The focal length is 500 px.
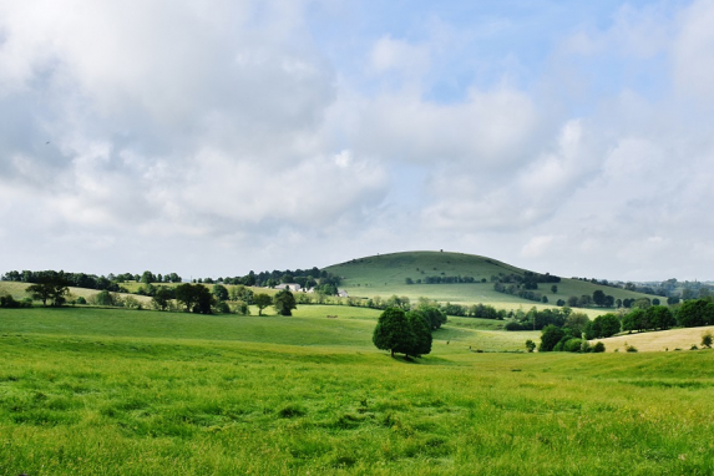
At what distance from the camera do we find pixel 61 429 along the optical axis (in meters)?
12.2

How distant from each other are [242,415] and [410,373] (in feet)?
52.1

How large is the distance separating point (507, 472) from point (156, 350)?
135 ft

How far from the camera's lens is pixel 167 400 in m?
16.9

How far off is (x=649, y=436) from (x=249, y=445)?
947 centimetres

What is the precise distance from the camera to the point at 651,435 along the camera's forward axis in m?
12.0

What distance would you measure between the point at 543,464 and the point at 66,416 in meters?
12.6

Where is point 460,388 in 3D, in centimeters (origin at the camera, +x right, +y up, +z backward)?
(453, -654, -2189)

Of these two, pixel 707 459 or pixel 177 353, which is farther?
pixel 177 353

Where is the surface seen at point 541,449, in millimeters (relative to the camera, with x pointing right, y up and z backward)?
(4046, -4617, -10952)

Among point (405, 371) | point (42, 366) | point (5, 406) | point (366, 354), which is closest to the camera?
point (5, 406)

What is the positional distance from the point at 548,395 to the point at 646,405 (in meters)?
3.72

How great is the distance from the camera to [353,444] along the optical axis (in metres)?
12.2

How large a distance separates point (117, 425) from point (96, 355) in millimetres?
29163

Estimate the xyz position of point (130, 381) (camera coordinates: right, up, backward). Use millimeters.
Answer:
(-9053, -5734, -20350)

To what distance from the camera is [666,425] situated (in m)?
12.9

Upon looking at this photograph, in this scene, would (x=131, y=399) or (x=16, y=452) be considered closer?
(x=16, y=452)

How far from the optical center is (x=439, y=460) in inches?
431

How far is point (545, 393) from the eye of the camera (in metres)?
21.6

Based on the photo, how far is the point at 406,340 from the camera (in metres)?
76.7

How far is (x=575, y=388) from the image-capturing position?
25.3 metres

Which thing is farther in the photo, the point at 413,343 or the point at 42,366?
the point at 413,343

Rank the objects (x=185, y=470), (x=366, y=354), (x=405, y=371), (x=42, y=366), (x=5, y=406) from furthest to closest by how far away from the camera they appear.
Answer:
1. (x=366, y=354)
2. (x=405, y=371)
3. (x=42, y=366)
4. (x=5, y=406)
5. (x=185, y=470)
